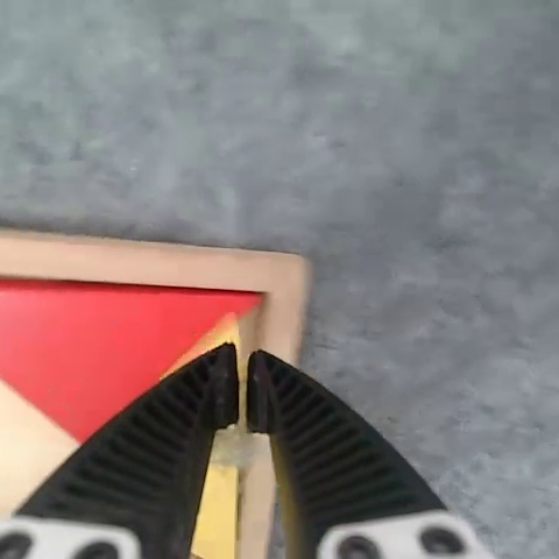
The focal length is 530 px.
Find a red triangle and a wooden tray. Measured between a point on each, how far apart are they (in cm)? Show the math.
Red triangle: pixel (73, 338), depth ≈ 14.7 cm
Wooden tray: pixel (108, 250), depth ≈ 14.5 cm
Offset in the image plane ≈ 2.6 cm
Depth offset = 14.7 - 14.5 = 0.2 cm
Total distance = √(offset in the image plane² + depth offset²) = √(2.6² + 0.2²) = 2.6 cm
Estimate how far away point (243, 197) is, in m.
0.156
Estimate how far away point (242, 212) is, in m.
0.157
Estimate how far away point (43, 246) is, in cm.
14.2
